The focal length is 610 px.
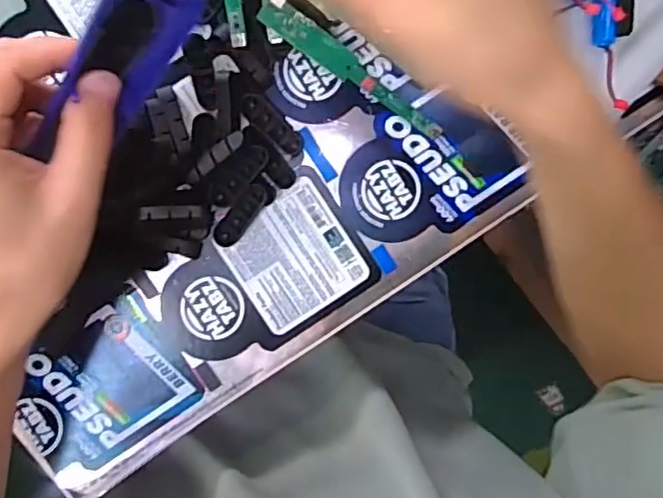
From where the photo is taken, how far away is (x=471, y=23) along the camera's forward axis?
23.2cm

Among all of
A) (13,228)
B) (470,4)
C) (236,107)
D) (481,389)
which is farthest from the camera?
(481,389)

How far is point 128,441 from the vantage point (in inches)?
16.19

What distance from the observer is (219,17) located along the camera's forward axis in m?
0.393

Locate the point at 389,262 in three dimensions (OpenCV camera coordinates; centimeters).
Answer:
(4.0, 0.9, 41.9)

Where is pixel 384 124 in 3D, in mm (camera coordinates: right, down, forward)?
(36, -85, 414)

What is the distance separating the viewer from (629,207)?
284 millimetres

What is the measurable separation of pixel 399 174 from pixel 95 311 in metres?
0.226

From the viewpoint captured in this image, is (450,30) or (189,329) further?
(189,329)

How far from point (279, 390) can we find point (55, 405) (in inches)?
7.13

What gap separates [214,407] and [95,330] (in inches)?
3.79

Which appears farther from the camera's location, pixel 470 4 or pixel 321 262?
pixel 321 262

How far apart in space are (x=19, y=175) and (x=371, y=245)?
229mm

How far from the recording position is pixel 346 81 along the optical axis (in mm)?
404

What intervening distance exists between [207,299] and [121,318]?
60mm

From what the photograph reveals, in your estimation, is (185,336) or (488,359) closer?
(185,336)

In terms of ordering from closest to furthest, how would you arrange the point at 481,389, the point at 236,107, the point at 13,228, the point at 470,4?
the point at 470,4
the point at 13,228
the point at 236,107
the point at 481,389

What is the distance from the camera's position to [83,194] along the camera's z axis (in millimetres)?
276

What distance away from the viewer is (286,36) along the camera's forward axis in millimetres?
392

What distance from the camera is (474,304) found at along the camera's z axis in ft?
4.127

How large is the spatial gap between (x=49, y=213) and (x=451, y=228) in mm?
258

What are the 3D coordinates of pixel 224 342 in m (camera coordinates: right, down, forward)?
(-0.074, 0.064, 0.416)

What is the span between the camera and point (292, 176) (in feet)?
1.340
